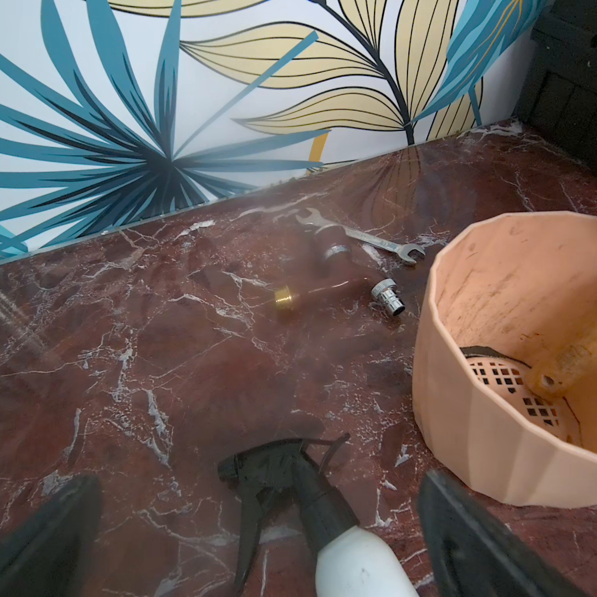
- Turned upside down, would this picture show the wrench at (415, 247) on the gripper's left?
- yes
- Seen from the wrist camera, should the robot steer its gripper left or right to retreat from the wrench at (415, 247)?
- left
